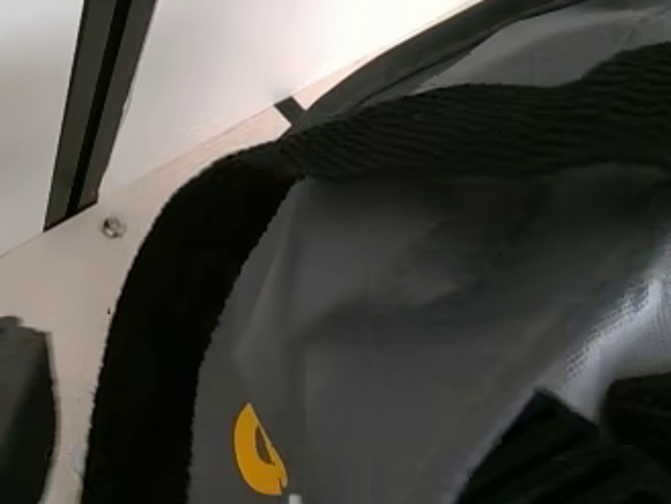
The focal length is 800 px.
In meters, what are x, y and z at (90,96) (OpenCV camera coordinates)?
(-0.115, -0.073, 0.363)

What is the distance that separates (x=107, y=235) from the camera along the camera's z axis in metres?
0.455

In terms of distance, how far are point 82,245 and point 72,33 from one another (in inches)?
6.37

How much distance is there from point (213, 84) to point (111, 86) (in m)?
0.096

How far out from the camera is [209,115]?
48.7 centimetres

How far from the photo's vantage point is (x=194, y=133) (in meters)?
0.494

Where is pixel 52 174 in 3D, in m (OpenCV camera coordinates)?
(-0.144, -0.040, 0.392)

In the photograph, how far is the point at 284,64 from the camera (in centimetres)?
51.7

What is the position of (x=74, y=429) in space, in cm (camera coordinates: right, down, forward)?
(-13.3, 9.1, 39.2)

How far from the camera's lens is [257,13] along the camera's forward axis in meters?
0.428

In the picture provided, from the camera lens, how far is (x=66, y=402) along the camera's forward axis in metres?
0.396

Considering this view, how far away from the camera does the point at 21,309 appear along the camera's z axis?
409 millimetres

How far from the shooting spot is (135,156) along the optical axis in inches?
17.91

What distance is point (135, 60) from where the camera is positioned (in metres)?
0.368
